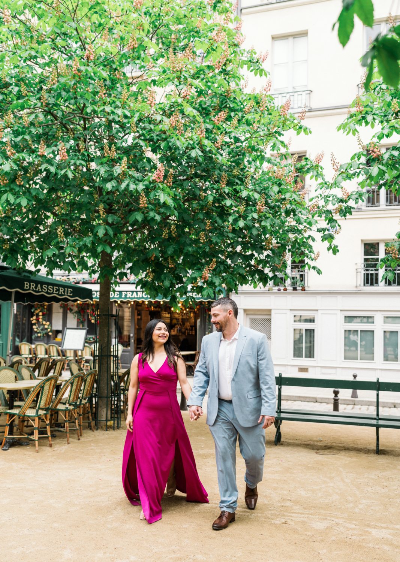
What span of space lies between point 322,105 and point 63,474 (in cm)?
1807

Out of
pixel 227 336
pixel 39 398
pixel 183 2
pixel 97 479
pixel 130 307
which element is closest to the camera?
pixel 227 336

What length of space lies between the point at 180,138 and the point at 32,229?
3007 millimetres

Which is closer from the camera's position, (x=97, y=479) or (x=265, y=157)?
(x=97, y=479)

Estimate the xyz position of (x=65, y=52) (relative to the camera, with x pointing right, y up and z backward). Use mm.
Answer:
(-2310, 3939, -8820)

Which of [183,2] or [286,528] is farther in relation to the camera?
[183,2]

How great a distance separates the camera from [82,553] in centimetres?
406

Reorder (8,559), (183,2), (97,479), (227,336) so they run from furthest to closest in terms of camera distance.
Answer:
(183,2), (97,479), (227,336), (8,559)

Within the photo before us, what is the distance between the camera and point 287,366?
20.0 m

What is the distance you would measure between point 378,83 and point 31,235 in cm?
624

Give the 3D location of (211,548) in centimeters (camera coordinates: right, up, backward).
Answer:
(9, -216, -413)

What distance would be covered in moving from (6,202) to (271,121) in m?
5.30

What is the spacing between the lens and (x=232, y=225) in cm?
916

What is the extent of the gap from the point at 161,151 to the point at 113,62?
175 cm

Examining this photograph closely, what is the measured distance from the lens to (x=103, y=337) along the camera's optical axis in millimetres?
10008

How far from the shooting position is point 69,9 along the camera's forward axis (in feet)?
26.3

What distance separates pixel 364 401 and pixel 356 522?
32.6 ft

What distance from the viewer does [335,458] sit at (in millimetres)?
7703

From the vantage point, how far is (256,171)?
33.7ft

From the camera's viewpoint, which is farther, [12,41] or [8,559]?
[12,41]

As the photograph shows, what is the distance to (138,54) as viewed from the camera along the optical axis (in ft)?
29.6

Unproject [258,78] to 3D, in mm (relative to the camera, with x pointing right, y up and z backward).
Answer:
(2442, 8408, -21266)

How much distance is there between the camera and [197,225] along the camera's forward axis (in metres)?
8.80
